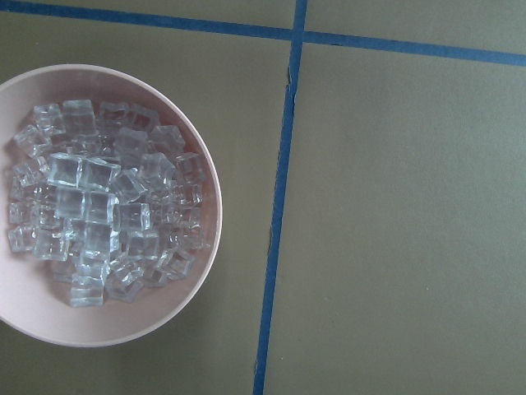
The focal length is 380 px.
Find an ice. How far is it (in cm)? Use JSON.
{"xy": [29, 139], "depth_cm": 30.6}
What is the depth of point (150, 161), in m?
0.310
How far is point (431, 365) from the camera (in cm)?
38.0
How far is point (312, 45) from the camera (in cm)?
35.1
